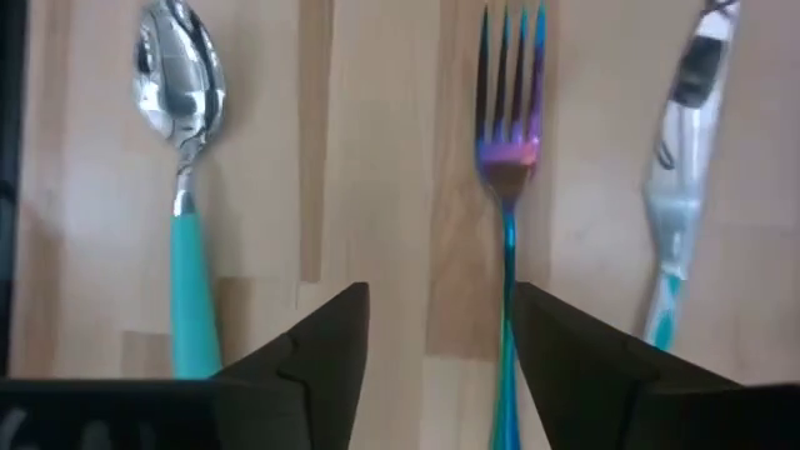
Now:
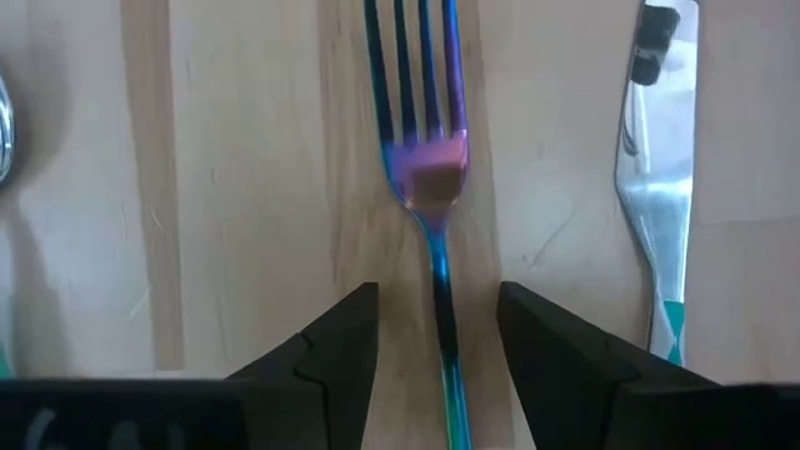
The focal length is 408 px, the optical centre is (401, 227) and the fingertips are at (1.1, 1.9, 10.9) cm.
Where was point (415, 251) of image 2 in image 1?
[492, 221]
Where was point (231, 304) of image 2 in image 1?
[356, 243]
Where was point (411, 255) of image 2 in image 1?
[489, 224]
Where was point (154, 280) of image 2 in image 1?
[303, 218]
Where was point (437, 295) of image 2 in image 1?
[505, 256]
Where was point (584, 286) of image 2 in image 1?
[610, 263]
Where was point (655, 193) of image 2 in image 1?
[674, 202]
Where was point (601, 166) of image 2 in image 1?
[636, 161]
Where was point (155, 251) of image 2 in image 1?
[307, 199]
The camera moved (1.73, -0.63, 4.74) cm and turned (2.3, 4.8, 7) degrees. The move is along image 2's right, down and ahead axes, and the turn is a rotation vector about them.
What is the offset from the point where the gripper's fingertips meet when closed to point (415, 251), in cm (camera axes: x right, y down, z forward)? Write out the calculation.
In image 1: (492, 221)
Lens distortion: small
Corrected for the turn = (492, 221) rotated by (-2.3, -4.8, -7) degrees = (456, 229)
Parallax in x = 456 - 415 = 41 px
Pixels from centre = 456 - 401 = 55 px
Depth = (focal length * move right - pixels from centre * move ahead) / parallax = (408 * 1.73 - 55 * 4.74) / 41 = (705.84 - 260.7) / 41 = 445.14 / 41 = 10.9 cm
Right of the camera = (x - centre x) * depth / focal length = (415 - 401) * 10.9 / 408 = 0.4 cm
Down from the camera = (y - centre y) * depth / focal length = (251 - 227) * 10.9 / 408 = 0.6 cm
From the fingertips = (right, down, depth) - fingertips = (0.4, 0.6, 10.9) - (1.1, 1.9, 10.9) = (-0.7, -1.3, 0.0) cm
Between the fingers? maybe
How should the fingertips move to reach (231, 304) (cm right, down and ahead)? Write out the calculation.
In image 1: (356, 243)
Lens distortion: small
Corrected for the turn = (356, 243) rotated by (-2.3, -4.8, -7) degrees = (324, 267)
Parallax in x = 324 - 231 = 93 px
Pixels from centre = 324 - 401 = -77 px
Depth = (focal length * move right - pixels from centre * move ahead) / parallax = (408 * 1.73 - (-77) * 4.74) / 93 = (705.84 - (-364.98)) / 93 = 1070.82 / 93 = 11.5 cm
Right of the camera = (x - centre x) * depth / focal length = (231 - 401) * 11.5 / 408 = -4.8 cm
Down from the camera = (y - centre y) * depth / focal length = (304 - 227) * 11.5 / 408 = 2.2 cm
From the fingertips = (right, down, depth) - fingertips = (-4.8, 2.2, 11.5) - (1.1, 1.9, 10.9) = (-5.9, 0.3, 0.6) cm
Between the fingers? no
